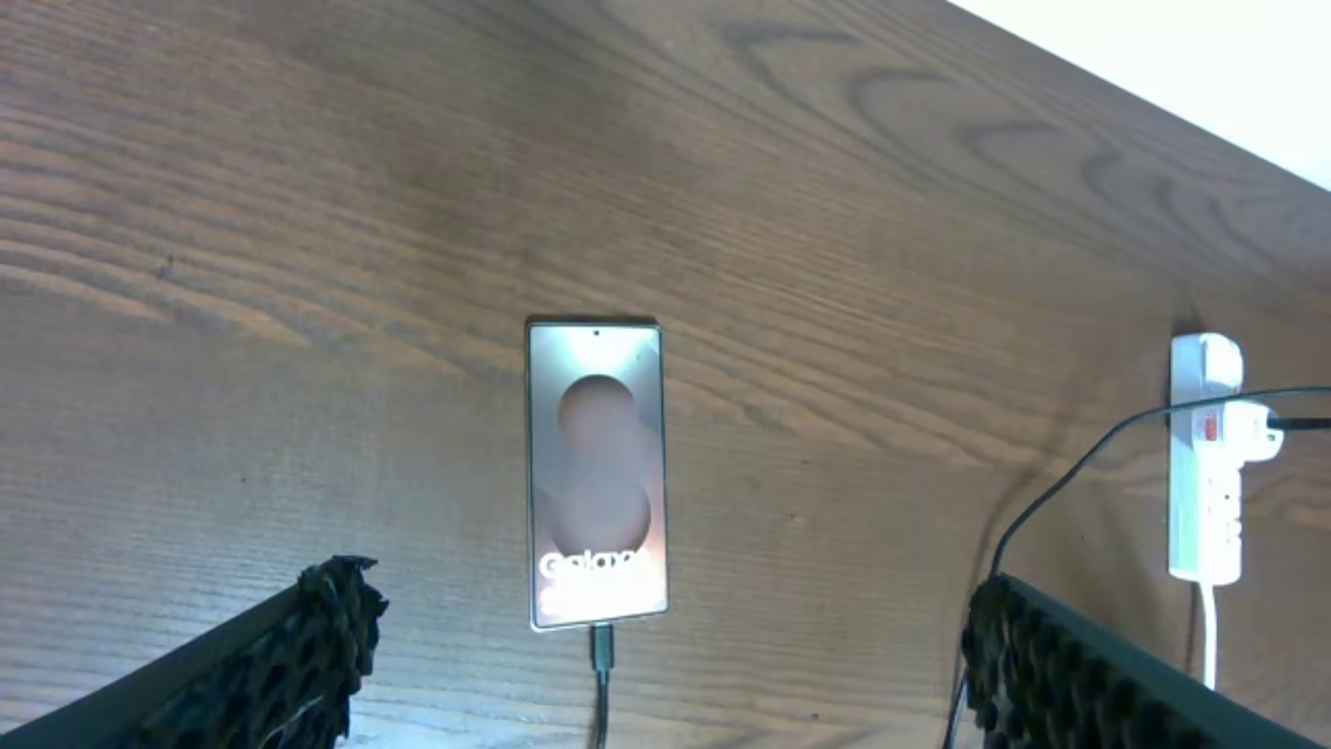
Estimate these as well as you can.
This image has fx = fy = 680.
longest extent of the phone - 0.17 m.
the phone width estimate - 0.08 m.
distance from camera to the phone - 0.37 m.
